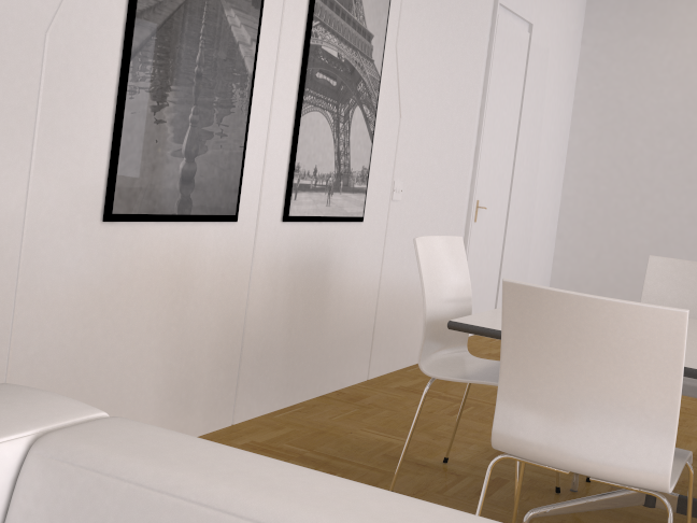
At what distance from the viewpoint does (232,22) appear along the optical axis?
3655 mm

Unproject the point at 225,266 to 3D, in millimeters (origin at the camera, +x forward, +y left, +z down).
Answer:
(3915, 500, 17)

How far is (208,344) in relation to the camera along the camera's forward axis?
3.90 m

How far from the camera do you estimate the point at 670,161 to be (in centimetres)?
841

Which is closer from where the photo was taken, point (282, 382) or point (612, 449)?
point (612, 449)

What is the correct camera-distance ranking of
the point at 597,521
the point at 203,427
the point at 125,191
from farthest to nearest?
1. the point at 203,427
2. the point at 597,521
3. the point at 125,191

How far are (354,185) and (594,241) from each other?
4.59m

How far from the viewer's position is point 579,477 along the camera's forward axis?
3994 millimetres

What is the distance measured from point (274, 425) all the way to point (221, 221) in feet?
3.22

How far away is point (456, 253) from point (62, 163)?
5.15 feet

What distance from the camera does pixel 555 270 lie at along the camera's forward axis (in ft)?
29.3

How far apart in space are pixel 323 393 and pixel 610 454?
256 cm

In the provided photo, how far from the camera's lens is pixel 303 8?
13.5 feet

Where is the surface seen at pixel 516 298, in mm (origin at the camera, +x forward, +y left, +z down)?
(2480, -438, 96)

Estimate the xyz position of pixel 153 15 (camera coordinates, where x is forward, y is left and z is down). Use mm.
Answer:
(3254, 671, -845)

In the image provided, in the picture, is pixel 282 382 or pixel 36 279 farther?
pixel 282 382

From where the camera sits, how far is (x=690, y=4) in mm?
8265

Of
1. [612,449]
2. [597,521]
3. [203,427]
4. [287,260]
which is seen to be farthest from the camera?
[287,260]

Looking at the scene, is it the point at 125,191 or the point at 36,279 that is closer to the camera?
the point at 36,279

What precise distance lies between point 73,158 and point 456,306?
1.56m

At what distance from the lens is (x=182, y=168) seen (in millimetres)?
3536

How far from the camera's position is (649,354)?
7.71 feet

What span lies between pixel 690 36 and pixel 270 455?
623cm
